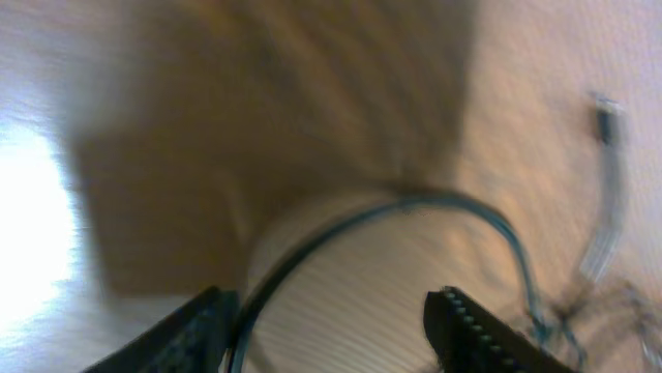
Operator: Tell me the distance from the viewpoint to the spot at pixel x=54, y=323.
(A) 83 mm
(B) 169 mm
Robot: A
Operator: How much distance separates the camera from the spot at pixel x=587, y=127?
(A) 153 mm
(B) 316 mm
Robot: A
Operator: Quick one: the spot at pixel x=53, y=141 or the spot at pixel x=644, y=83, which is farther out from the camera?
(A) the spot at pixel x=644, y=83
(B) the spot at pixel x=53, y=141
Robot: A
